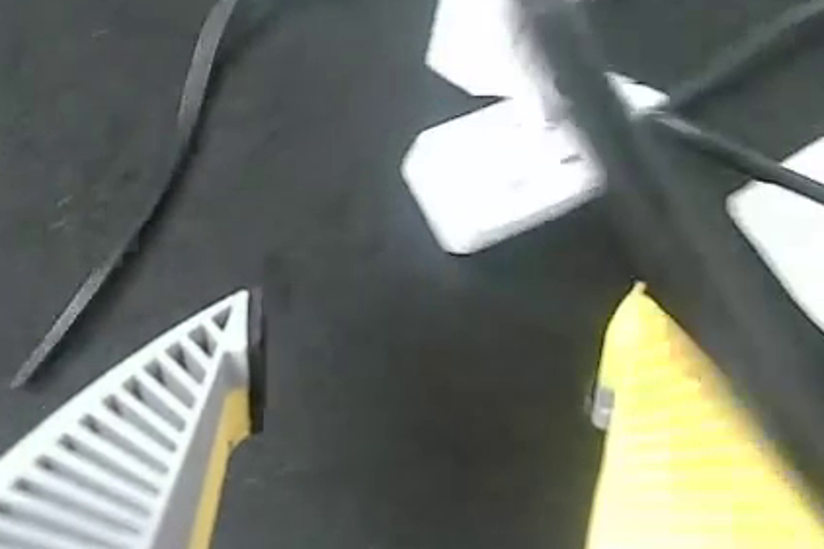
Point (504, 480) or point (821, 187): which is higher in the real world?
Point (821, 187) is higher.
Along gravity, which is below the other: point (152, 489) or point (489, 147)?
Point (489, 147) is lower.
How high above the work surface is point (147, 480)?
Its height is 12.1 cm.
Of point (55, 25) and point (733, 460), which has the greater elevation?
Point (733, 460) is higher.
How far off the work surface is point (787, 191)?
It's 1.7 cm up.
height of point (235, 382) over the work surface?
Its height is 10.4 cm.
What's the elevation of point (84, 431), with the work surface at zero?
Its height is 11.7 cm.
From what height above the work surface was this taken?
The camera is at 21.8 cm.
